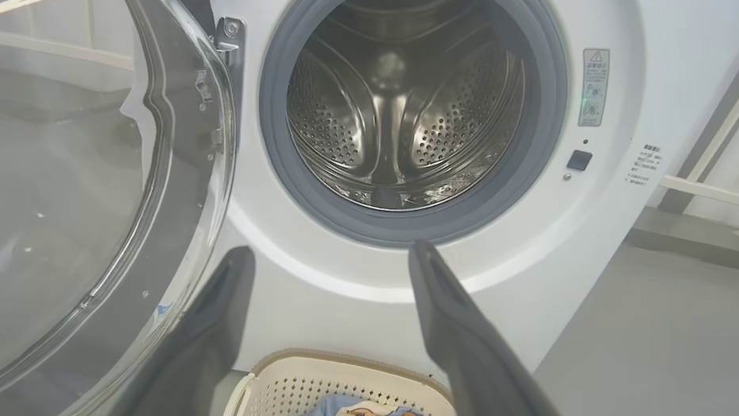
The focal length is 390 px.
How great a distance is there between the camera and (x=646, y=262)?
1.212 metres

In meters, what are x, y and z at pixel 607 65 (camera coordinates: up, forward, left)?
(0.138, 0.385, -0.230)

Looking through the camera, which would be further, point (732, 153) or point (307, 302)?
point (732, 153)

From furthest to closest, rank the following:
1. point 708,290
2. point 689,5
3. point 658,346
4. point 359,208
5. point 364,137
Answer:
1. point 708,290
2. point 658,346
3. point 364,137
4. point 359,208
5. point 689,5

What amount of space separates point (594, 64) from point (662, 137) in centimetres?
10.6

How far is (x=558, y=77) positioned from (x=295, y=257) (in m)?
0.350

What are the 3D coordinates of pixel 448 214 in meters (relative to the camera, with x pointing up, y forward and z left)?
(-0.007, 0.485, -0.094)

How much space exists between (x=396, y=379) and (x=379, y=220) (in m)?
0.217

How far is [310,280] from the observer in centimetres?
49.3

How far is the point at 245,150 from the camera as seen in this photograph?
0.409m

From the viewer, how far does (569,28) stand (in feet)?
1.200

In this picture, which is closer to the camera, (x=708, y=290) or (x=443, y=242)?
(x=443, y=242)

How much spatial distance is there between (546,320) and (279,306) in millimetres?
355

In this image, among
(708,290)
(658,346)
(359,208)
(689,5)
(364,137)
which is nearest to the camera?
(689,5)

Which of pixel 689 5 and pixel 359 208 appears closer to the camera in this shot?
pixel 689 5

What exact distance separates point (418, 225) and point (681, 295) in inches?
39.31

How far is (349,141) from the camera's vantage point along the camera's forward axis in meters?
0.659

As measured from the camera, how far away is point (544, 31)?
36.5 cm

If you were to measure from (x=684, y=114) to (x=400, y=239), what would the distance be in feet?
1.042

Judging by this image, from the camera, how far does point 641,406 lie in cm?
75.5

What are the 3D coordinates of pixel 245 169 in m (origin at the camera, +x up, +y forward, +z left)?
(0.042, 0.421, 0.136)

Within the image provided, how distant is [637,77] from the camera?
15.07 inches

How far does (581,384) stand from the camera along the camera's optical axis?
2.524 ft
